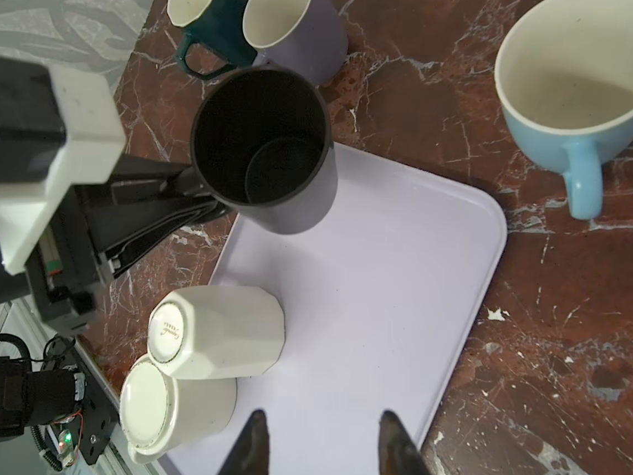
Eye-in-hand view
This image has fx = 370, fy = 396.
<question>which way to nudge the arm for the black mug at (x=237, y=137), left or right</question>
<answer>left</answer>
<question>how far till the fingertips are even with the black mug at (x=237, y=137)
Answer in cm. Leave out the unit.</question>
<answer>18.3</answer>
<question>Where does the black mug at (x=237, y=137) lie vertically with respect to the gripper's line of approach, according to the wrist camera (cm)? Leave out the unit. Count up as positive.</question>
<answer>1.8</answer>
